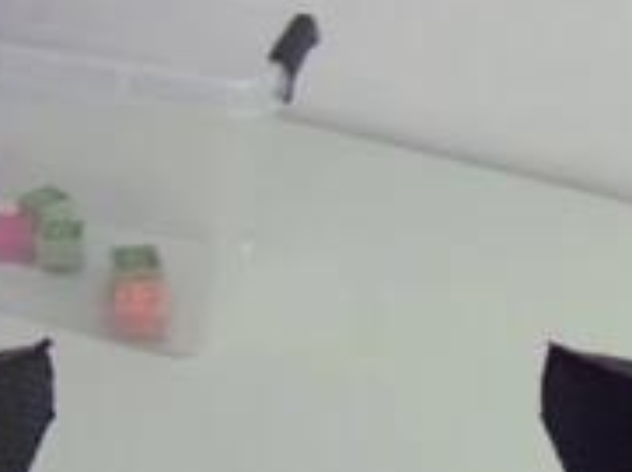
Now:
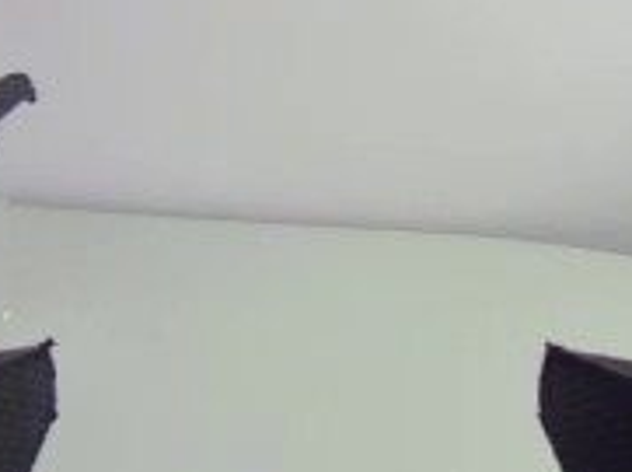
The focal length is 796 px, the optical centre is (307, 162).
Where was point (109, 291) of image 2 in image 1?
[350, 233]
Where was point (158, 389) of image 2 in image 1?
[399, 358]
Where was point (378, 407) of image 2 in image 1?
hidden
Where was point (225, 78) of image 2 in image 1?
[488, 21]
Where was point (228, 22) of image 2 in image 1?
out of view
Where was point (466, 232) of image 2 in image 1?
out of view
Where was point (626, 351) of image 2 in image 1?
out of view
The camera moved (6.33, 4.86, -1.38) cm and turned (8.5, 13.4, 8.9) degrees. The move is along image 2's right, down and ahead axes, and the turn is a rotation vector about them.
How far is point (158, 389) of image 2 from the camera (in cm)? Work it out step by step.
In image 1: (399, 358)
Lens distortion: too large to triangulate
Depth by eye ≈ 47.6 cm
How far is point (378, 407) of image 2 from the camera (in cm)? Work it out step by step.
In image 1: hidden, so can't triangulate
Depth by eye ≈ 47.2 cm
